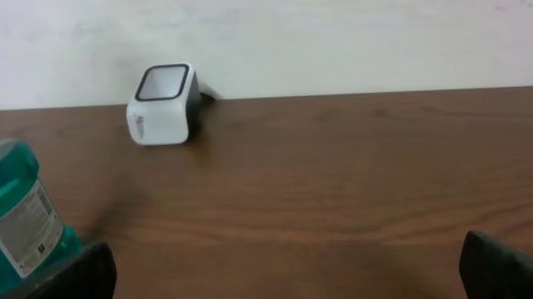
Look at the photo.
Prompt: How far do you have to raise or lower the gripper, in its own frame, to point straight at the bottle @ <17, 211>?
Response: Shift 8.0 cm down.

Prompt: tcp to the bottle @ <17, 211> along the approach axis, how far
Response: I'd say 13.5 cm.

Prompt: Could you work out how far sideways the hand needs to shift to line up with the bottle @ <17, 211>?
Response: From here, 19.6 cm left.

